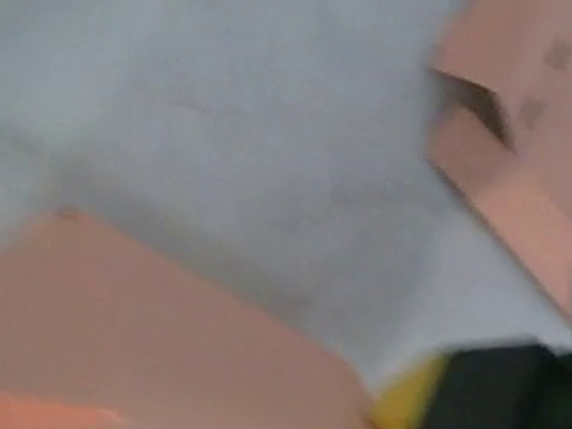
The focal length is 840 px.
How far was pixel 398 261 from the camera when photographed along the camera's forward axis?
1.427ft

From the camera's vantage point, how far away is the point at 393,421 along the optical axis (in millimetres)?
298

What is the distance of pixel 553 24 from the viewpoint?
478 mm

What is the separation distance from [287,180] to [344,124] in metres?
0.045

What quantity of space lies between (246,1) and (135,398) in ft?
0.714

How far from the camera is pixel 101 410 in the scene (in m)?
0.204

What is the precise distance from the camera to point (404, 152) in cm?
43.7

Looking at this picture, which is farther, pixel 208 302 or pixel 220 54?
pixel 220 54

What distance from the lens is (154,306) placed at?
26.8cm

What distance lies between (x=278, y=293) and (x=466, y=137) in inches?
5.60

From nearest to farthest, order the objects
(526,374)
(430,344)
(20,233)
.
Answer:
1. (526,374)
2. (20,233)
3. (430,344)

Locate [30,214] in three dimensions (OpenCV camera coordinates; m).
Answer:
(-0.094, 0.000, 0.321)

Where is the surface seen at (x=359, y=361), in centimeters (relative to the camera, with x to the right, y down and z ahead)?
(3.7, 7.4, 41.7)

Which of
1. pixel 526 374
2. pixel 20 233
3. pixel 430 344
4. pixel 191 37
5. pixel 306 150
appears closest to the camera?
pixel 526 374

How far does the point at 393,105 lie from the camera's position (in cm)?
43.3

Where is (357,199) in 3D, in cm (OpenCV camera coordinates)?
(3.6, -0.7, 41.8)

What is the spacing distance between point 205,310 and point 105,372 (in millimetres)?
80

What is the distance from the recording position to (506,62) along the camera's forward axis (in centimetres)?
43.8

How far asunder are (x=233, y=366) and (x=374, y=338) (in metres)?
0.165

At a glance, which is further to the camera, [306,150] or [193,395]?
[306,150]

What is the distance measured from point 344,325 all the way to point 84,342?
0.675ft

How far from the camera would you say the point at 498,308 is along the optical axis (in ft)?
1.589

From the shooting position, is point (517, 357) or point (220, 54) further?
point (220, 54)
